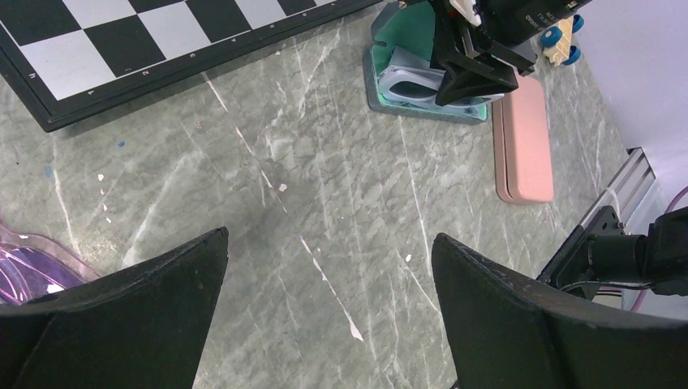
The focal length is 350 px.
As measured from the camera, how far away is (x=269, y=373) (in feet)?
0.874

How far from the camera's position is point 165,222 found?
0.814 ft

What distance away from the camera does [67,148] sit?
22.7cm

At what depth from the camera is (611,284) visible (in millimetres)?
468

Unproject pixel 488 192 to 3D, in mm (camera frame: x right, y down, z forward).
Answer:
(174, -5, 417)

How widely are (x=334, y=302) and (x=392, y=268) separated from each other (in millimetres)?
68

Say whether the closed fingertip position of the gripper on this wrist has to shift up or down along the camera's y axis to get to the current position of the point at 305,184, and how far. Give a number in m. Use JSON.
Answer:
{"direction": "up", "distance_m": 0.028}

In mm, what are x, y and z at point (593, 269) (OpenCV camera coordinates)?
(338, 98, 468)

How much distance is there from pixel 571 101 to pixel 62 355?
65.7 centimetres

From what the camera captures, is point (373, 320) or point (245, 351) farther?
point (373, 320)

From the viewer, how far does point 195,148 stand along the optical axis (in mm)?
266

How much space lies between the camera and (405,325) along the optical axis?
1.088ft

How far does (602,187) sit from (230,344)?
0.588 m

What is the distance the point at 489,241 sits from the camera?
0.405 meters

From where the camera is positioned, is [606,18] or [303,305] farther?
[606,18]

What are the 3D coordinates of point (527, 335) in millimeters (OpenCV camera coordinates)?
(38, 29, 72)

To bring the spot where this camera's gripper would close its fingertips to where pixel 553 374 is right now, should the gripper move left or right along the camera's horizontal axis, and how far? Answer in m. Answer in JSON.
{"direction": "right", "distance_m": 0.045}

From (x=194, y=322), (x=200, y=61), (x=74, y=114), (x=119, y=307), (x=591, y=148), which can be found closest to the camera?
(x=119, y=307)

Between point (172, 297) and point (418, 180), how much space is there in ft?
0.982

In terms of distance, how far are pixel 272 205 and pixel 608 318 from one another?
24.9 centimetres

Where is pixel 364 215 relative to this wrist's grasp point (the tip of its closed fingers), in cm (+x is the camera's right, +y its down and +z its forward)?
(2.6, 0.0, 18.0)

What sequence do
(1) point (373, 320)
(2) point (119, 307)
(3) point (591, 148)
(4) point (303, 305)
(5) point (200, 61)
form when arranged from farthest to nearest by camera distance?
(3) point (591, 148), (1) point (373, 320), (4) point (303, 305), (5) point (200, 61), (2) point (119, 307)

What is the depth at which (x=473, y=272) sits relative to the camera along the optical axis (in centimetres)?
10.2

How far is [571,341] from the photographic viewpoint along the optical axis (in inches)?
2.30

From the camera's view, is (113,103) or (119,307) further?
(113,103)

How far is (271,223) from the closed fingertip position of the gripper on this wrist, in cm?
14.6

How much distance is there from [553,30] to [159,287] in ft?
1.974
